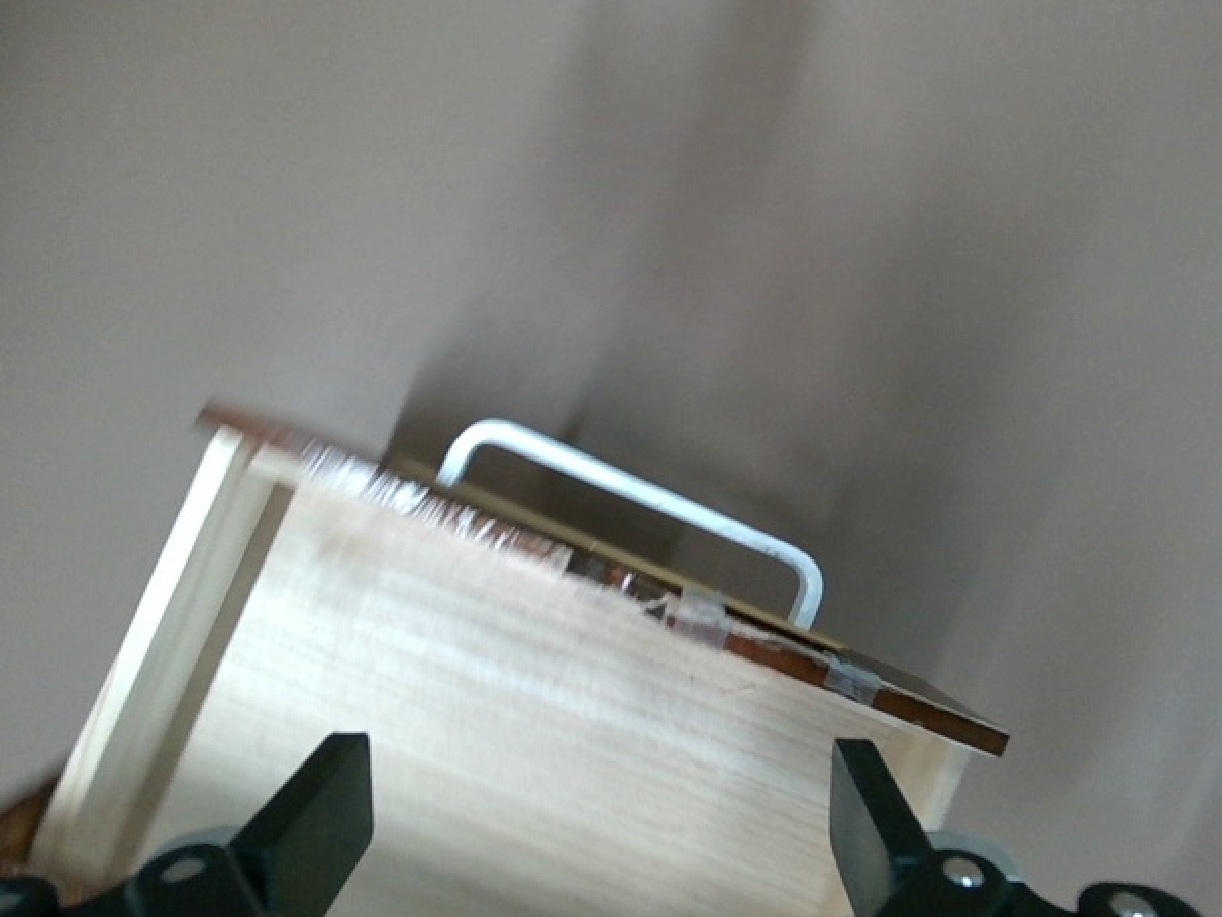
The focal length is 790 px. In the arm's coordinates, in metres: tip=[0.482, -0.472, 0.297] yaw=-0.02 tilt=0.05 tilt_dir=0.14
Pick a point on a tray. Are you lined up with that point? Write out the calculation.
Tray: at (507, 718)
Spot straight below the gripper: (612, 524)
Error right in the picture ~ -0.047 m
Error up in the picture ~ -0.066 m
Picture right, in the arm's axes = (cos(yaw), sin(yaw)) = (cos(-0.02), sin(-0.02)) = (1.000, -0.020)
Picture up, in the arm's axes = (-sin(yaw), cos(yaw)) = (0.020, 1.000)
Move = error right * picture right + error up * picture up = -0.047 * (1.000, -0.020) + (-0.066) * (0.020, 1.000) = (-0.048, -0.065) m
Target = tip + move = (0.482, -0.472) + (-0.048, -0.065) = (0.434, -0.537) m
Distance to move = sqrt((-0.048)**2 + (-0.065)**2) = 0.081 m
Lined up (within 0.02 m)? 0.081 >= 0.02, so no
